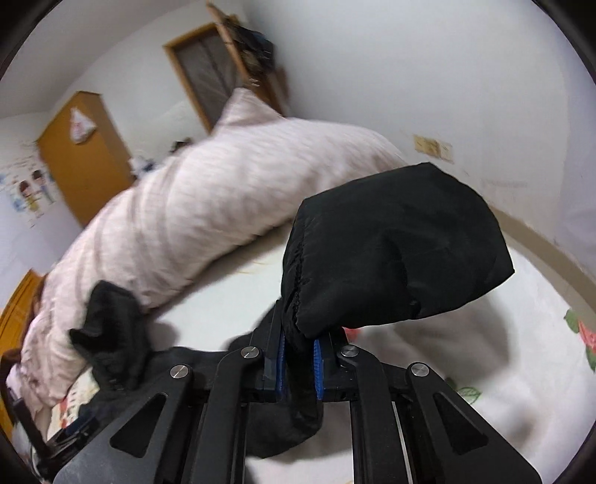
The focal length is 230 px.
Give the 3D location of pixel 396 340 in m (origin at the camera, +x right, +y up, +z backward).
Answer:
(0.119, -0.108, -0.240)

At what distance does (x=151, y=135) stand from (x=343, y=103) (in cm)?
211.9

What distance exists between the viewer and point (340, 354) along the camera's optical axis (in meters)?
0.075

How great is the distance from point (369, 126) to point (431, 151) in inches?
19.65

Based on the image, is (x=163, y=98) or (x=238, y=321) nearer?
(x=238, y=321)

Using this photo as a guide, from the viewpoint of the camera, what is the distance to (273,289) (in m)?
0.402

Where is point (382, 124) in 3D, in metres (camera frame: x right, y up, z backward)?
(0.506, 0.735, -1.134)

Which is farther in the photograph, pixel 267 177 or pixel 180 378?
pixel 267 177

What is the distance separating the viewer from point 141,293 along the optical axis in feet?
1.494

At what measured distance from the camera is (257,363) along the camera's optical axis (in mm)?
71

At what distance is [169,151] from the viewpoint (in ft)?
7.138

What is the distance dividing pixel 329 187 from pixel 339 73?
1.288 metres

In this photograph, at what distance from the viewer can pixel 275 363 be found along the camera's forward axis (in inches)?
2.82

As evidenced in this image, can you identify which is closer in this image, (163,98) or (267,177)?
(267,177)

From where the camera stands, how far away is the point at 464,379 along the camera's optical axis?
0.162m

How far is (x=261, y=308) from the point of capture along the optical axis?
15.11 inches

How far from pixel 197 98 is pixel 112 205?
7.498ft
